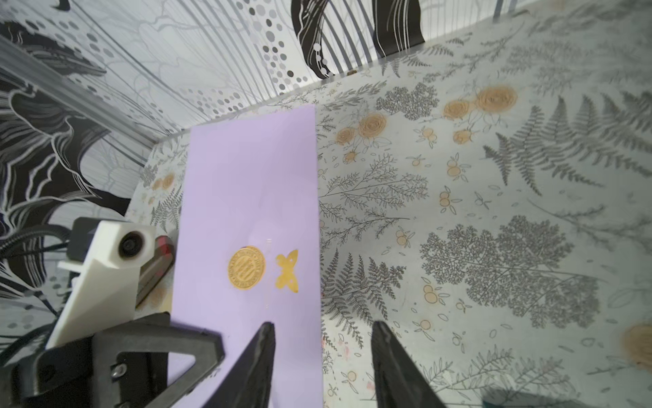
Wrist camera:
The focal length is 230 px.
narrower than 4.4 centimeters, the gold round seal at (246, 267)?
yes
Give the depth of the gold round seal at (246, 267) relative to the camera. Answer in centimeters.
15.3 centimeters
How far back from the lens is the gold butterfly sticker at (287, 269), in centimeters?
14.5 centimeters
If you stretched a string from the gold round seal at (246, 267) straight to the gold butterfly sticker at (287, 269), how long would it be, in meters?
0.030 meters
